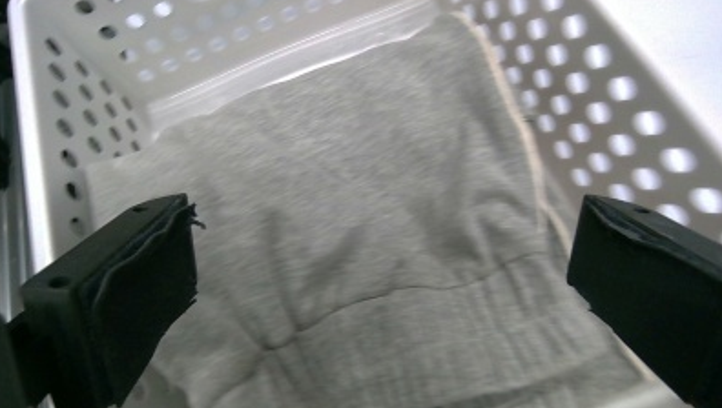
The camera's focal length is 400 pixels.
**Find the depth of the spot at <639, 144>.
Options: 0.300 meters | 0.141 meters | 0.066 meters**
0.141 meters

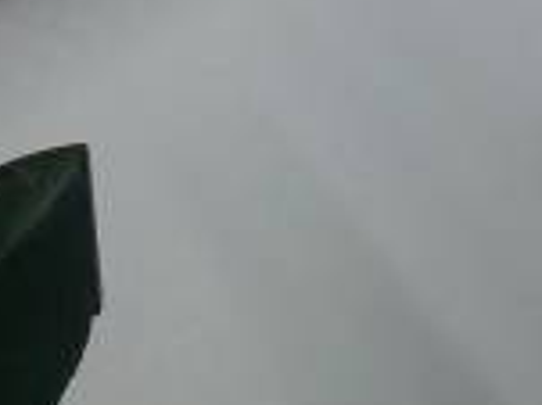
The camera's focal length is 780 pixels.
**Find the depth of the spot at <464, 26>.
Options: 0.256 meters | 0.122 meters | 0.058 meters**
0.256 meters

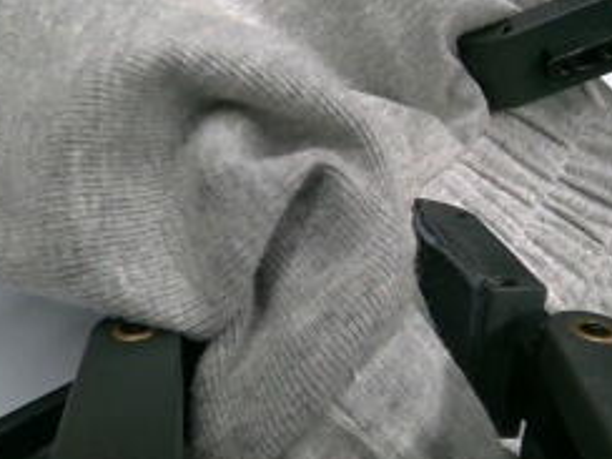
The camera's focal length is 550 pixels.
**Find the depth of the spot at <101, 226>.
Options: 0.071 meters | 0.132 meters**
0.071 meters

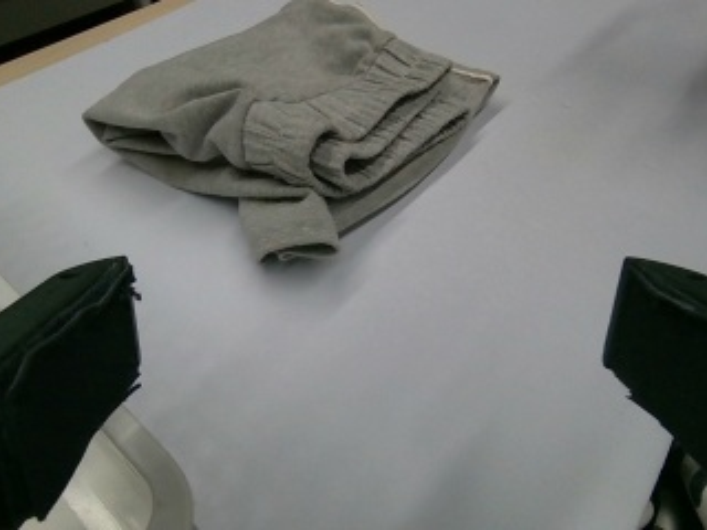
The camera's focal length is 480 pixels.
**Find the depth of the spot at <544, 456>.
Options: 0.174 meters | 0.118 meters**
0.174 meters

